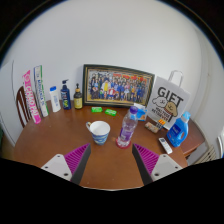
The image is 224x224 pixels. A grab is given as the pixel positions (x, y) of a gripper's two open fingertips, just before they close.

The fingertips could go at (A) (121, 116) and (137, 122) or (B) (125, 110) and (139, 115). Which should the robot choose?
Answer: B

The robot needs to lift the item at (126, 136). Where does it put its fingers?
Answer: [[124, 112], [139, 117]]

